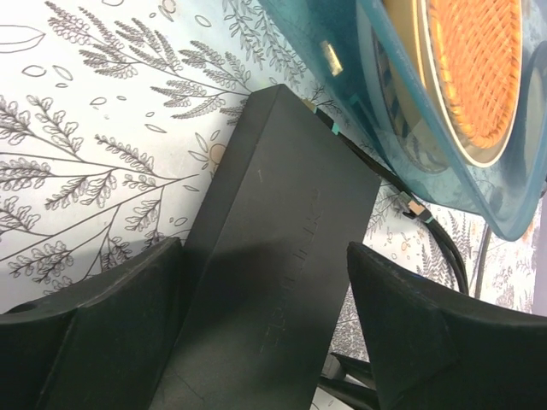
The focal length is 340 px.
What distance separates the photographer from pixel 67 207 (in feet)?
0.406

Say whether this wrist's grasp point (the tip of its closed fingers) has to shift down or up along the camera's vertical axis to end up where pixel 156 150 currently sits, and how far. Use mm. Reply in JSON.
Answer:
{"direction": "up", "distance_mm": 43}

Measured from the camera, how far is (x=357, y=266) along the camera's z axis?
13.2 cm

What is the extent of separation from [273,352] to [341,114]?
0.501ft

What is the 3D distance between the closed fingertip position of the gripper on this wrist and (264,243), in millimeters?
4

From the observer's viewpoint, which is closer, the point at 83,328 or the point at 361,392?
the point at 83,328

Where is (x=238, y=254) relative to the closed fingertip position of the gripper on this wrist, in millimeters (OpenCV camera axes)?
(-11, 2, -6)

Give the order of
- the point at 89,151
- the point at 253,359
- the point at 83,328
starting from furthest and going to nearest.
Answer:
1. the point at 253,359
2. the point at 89,151
3. the point at 83,328

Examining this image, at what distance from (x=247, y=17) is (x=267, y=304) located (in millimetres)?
143

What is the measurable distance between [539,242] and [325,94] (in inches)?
26.76

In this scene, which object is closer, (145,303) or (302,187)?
(145,303)

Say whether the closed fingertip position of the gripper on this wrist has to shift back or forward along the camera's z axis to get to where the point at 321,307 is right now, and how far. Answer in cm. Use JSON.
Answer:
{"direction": "forward", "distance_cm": 3.2}

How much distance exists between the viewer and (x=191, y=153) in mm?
155

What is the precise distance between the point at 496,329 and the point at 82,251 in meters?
0.131

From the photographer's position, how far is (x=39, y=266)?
119 mm

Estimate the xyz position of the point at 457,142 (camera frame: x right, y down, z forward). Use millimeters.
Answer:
(113, -39, 197)

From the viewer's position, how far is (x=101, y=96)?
12.8cm

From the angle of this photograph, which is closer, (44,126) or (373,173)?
(44,126)

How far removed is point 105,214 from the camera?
132mm

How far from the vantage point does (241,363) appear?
0.483ft

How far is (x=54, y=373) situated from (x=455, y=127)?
228mm

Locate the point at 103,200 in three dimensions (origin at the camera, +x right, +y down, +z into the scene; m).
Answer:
(-0.064, -0.003, 0.132)

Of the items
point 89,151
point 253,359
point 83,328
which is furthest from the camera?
point 253,359

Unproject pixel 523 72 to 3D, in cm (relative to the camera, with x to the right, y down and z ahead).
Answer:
(31.5, -16.7, 40.7)

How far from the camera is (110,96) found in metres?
0.130

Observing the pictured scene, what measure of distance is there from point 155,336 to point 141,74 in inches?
4.04

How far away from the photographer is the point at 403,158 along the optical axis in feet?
0.717
